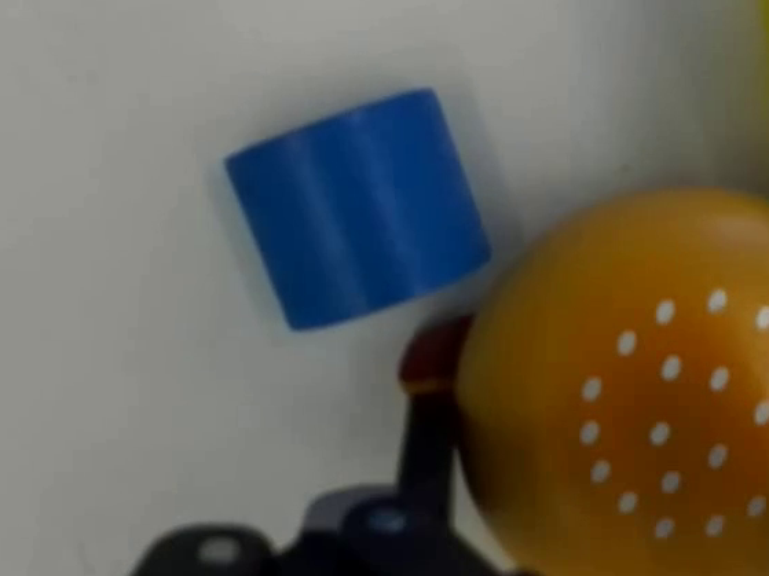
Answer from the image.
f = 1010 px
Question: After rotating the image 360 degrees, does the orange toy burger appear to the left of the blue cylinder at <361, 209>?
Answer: no

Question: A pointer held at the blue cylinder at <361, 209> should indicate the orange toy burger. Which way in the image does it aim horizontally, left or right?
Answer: right

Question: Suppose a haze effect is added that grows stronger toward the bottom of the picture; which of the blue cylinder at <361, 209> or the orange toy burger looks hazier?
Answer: the orange toy burger

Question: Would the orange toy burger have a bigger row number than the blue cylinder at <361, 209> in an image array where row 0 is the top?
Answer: yes

